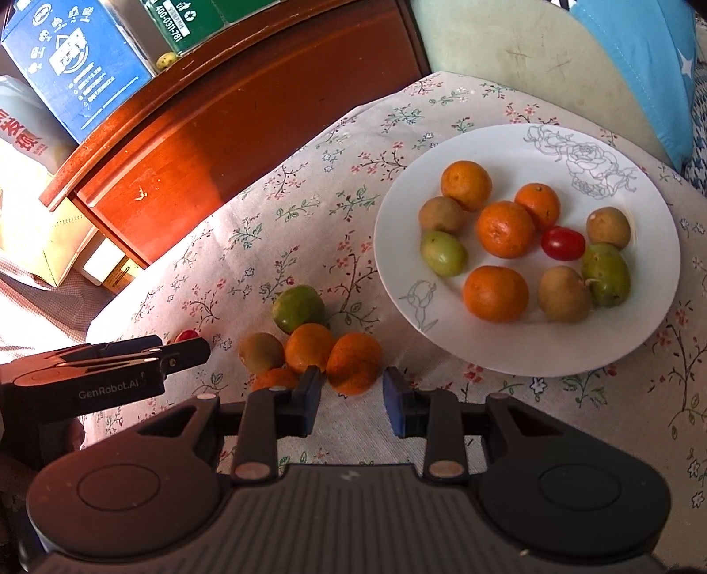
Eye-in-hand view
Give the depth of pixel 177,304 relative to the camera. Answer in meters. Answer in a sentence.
Pixel 177,304 appears at a camera distance of 0.284m.
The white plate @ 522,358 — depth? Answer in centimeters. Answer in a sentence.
From where the picture was taken, the white plate @ 522,358 is about 13.6cm away.
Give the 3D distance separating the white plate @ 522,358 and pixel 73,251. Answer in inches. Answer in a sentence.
From the white plate @ 522,358 to pixel 73,251 it is 21.3in.
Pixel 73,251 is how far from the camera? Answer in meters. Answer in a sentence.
The estimated depth of pixel 73,251 from the camera is 0.354m.
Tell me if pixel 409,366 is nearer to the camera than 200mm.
Yes.
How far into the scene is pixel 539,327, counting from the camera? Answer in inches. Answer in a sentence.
The depth of pixel 539,327 is 5.6in.
